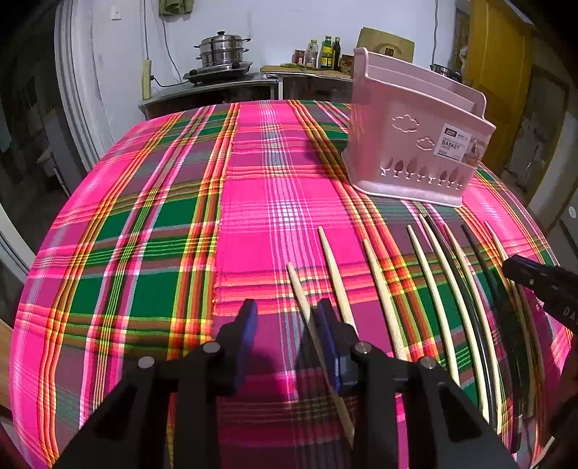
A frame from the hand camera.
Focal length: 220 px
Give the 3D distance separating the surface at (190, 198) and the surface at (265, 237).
88mm
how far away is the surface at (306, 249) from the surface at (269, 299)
45mm
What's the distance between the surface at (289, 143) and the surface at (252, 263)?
190mm
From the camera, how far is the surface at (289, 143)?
265mm
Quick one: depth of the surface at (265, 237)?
160mm
